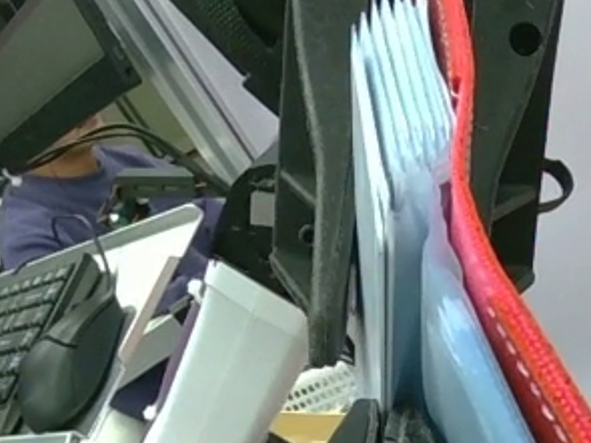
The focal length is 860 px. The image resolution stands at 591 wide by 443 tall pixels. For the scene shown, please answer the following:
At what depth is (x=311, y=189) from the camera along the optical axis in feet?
0.740

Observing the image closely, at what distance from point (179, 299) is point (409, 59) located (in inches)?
17.22

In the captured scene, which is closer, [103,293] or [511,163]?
[511,163]

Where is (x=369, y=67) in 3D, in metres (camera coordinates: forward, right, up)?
(0.172, 0.015, 0.030)

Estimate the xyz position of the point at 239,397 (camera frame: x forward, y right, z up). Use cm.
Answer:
(40.8, -2.5, -8.3)

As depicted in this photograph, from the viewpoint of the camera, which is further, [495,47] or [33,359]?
[33,359]

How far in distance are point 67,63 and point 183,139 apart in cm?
13.3

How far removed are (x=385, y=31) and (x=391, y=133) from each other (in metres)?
0.030

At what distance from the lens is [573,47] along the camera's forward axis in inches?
23.82

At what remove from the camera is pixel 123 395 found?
63.3 cm

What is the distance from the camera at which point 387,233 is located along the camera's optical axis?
0.472 ft

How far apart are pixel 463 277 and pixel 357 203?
3.6 centimetres

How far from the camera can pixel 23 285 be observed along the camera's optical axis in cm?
69.6

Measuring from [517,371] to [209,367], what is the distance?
0.300m

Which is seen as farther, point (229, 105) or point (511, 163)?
point (229, 105)

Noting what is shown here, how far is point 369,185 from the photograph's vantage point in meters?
0.154

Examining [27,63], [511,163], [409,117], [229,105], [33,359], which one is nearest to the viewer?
[409,117]

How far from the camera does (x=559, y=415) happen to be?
0.112m

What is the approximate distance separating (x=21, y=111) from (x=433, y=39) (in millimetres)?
568

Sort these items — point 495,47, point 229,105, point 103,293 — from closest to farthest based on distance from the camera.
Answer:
point 495,47 → point 103,293 → point 229,105

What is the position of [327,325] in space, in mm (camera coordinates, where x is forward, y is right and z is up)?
(163, 6, -20)

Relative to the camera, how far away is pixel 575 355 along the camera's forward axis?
0.715 metres

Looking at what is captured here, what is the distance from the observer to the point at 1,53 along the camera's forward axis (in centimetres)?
66.5
